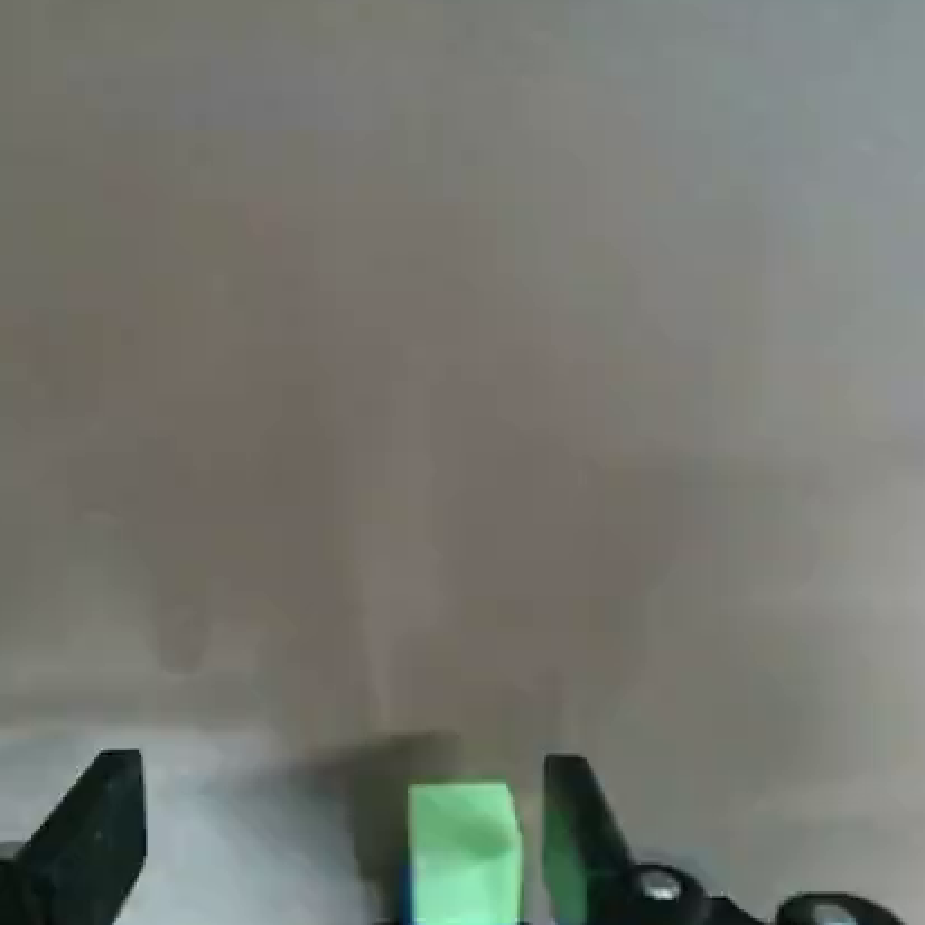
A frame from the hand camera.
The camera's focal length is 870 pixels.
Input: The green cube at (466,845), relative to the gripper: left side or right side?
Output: right
